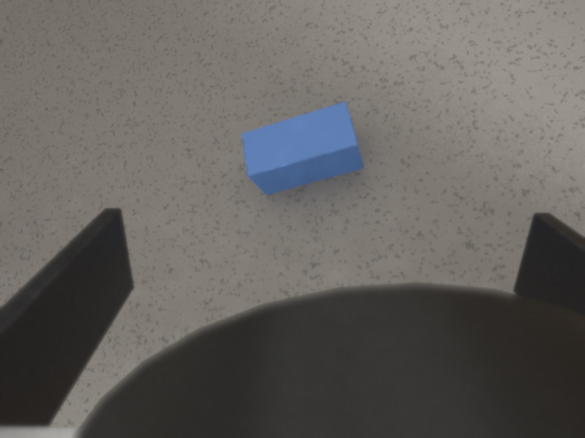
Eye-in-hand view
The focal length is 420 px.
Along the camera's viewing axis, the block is 0.22 meters out.
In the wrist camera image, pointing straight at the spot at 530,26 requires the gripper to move up.
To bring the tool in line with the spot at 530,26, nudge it right.
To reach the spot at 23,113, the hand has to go left.
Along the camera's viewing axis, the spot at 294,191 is 0.25 meters out.
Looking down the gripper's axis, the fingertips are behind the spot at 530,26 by 0.16 meters.
